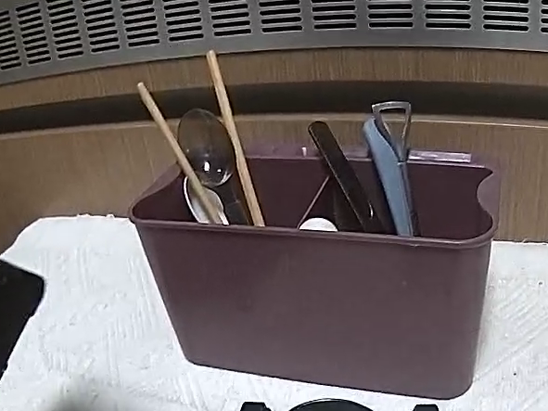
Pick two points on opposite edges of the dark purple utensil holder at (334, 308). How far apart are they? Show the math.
Actual span ≈ 12.5 cm
Opposite edges: (292, 378), (320, 160)
Span in pixels = √((320 − 292)² + (378 − 160)²) = 220 px
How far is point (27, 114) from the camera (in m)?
0.470
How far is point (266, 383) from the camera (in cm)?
32.5
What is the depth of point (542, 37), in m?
0.328
